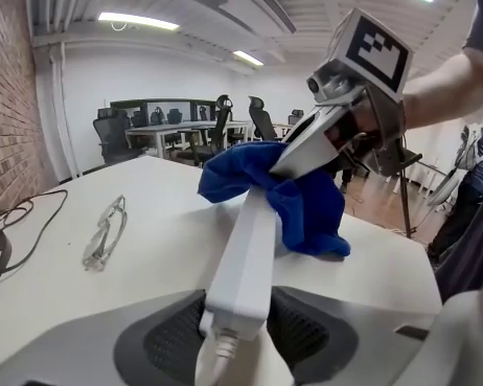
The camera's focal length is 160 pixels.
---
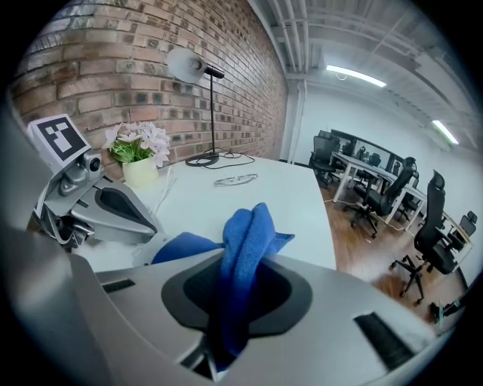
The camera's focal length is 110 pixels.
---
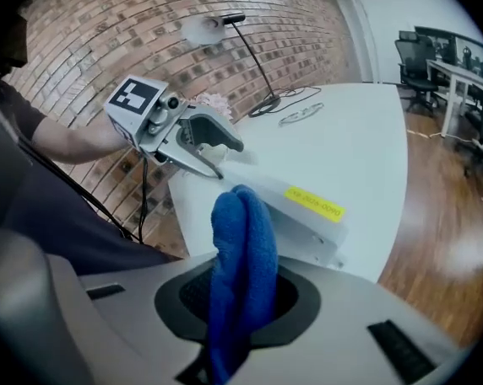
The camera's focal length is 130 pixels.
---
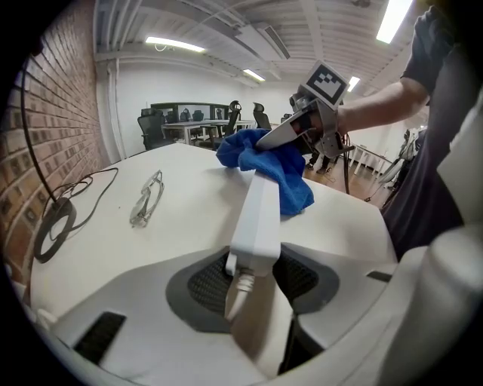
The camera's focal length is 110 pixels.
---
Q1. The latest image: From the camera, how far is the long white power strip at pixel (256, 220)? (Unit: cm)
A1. approx. 9.3 centimetres

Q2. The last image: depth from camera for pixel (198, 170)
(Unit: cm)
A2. approx. 26.3 centimetres

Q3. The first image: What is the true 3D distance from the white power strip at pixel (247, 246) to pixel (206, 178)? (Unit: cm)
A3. approx. 11.4 centimetres

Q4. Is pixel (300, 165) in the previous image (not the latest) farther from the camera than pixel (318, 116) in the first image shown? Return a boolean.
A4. true

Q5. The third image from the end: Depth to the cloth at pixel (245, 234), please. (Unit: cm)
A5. approx. 9.5 centimetres

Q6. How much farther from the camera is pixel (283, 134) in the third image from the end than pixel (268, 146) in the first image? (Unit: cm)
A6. 302.9 centimetres

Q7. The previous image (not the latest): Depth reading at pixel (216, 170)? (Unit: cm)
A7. approx. 16.5 centimetres

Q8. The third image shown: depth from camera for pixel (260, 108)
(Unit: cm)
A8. approx. 52.4 centimetres

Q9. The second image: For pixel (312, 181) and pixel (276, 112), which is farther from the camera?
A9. pixel (276, 112)

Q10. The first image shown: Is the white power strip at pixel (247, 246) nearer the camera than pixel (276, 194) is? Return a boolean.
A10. true

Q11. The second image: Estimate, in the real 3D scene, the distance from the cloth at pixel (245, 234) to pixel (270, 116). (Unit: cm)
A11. approx. 204.8 centimetres

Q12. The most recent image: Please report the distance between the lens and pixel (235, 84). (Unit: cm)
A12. approx. 376.3 centimetres

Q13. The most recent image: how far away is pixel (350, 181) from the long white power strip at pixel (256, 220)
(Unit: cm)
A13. approx. 341.2 centimetres

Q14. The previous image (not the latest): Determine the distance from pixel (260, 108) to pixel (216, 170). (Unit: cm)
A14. approx. 52.8 centimetres

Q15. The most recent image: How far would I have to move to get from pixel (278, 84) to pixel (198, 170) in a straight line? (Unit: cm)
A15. approx. 568.1 centimetres

